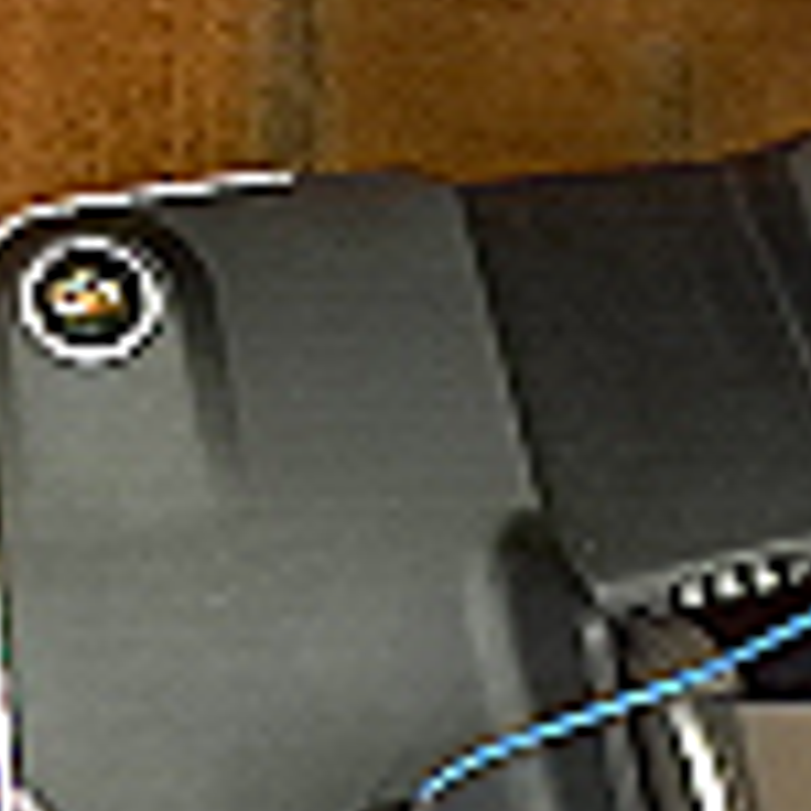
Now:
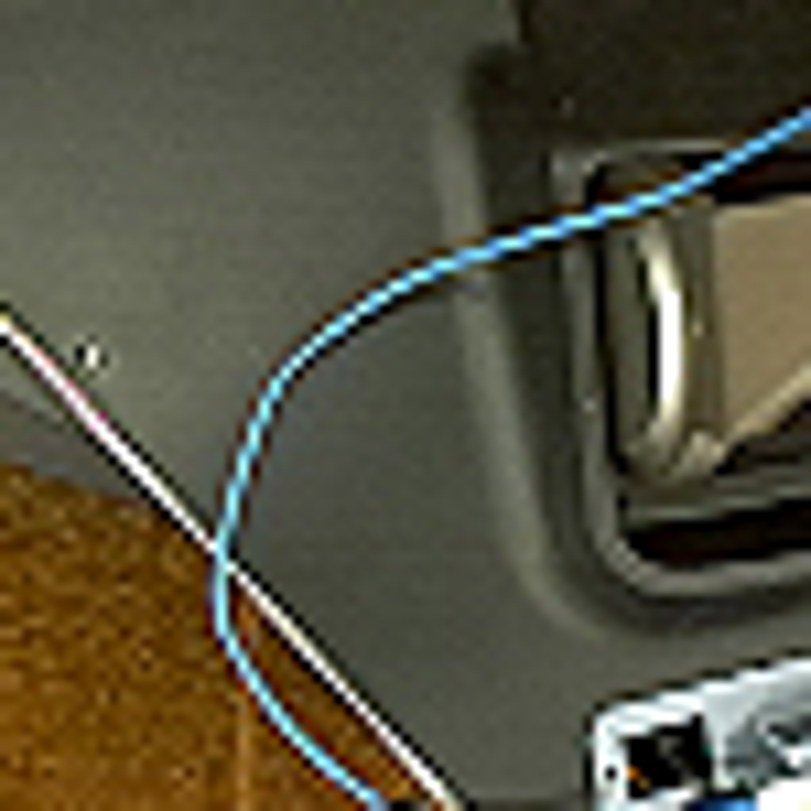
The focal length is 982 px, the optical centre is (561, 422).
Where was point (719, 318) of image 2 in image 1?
[760, 808]
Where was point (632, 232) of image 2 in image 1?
[662, 710]
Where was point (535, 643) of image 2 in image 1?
out of view
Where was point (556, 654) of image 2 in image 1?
out of view
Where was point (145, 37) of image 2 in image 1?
[206, 555]
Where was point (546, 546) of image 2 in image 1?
out of view
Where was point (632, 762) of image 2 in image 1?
out of view
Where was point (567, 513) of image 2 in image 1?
out of view
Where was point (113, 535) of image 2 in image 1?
out of view
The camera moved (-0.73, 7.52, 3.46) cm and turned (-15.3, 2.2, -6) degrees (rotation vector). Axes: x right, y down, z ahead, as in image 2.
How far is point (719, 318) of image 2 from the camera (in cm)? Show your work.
Match in image 1: (760, 808)
Lens distortion: small
Corrected for the turn = (760, 808) rotated by (15.3, -2.2, 6) degrees = (684, 542)
Parallax in y = 542 − 318 = 224 px
Pixels from centre = 542 − 422 = 120 px
Depth = (focal length × move down − pixels from centre × move ahead) / parallax = (982 × 7.52 − 120 × 3.46) / 224 = (7384.64 − 415.2) / 224 = 6969.44 / 224 = 31.1 cm
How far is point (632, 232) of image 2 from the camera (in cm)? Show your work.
Match in image 1: (662, 710)
Lens distortion: small
Corrected for the turn = (662, 710) rotated by (15.3, -2.2, 6) degrees = (605, 446)
Parallax in y = 446 − 232 = 214 px
Pixels from centre = 446 − 422 = 24 px
Depth = (focal length × move down − pixels from centre × move ahead) / parallax = (982 × 7.52 − 24 × 3.46) / 214 = (7384.64 − 83.04) / 214 = 7301.6 / 214 = 34.1 cm
